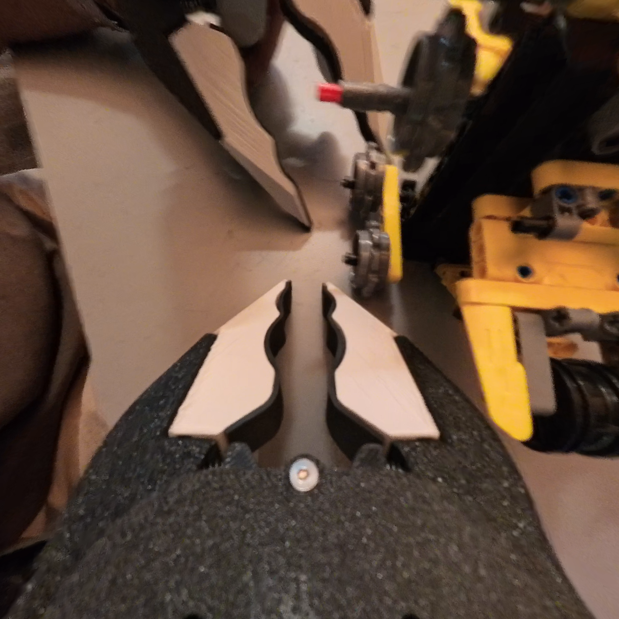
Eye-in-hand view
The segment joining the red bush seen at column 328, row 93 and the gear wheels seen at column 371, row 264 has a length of 6.9 centimeters.
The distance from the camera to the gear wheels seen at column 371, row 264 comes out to 12.7 centimeters.
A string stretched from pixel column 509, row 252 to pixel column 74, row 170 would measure 25.7 centimeters.
